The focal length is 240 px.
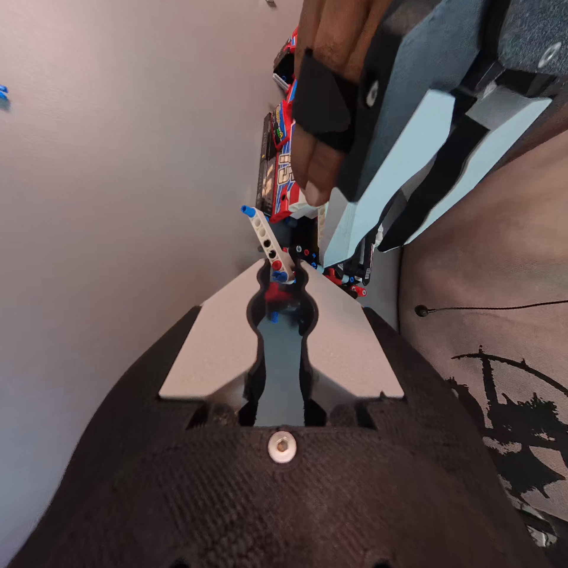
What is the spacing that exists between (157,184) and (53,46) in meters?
0.076

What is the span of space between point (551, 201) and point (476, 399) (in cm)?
20.1

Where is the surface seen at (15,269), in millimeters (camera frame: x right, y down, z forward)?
(-112, -6, 100)

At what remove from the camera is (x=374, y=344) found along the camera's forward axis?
0.079 meters

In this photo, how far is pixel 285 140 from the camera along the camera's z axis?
0.190 meters

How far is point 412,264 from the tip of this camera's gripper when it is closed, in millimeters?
240

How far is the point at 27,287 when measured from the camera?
0.331ft

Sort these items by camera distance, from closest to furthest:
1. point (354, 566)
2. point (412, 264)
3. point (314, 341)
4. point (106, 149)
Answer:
point (354, 566) → point (314, 341) → point (106, 149) → point (412, 264)

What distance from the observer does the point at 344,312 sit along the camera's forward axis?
9.3 centimetres

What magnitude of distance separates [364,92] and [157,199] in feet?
0.398

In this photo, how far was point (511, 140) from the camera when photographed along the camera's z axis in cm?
10.5

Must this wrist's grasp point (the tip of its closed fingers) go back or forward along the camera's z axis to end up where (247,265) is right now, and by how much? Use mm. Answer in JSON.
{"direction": "forward", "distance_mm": 23}

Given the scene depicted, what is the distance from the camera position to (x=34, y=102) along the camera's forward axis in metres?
0.112

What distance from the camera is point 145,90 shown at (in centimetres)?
14.7

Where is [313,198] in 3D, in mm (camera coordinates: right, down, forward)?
(15, -45, 125)

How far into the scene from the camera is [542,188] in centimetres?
23.3

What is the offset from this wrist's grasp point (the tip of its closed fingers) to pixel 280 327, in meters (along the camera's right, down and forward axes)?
(-0.003, 0.049, 0.033)

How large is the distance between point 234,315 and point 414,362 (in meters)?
0.063

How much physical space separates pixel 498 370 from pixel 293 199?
0.246m

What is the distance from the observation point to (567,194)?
217 mm

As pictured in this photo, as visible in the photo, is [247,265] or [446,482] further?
[247,265]

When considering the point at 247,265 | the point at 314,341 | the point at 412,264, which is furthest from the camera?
the point at 412,264

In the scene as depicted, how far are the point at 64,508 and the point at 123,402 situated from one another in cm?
2.1

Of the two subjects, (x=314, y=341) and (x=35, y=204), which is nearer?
(x=314, y=341)

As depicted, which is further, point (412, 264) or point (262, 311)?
point (412, 264)

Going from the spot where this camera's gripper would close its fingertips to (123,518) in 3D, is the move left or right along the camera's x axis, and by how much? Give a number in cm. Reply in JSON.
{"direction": "left", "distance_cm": 2.8}

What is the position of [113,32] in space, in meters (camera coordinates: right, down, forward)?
(-0.100, -0.147, 0.140)
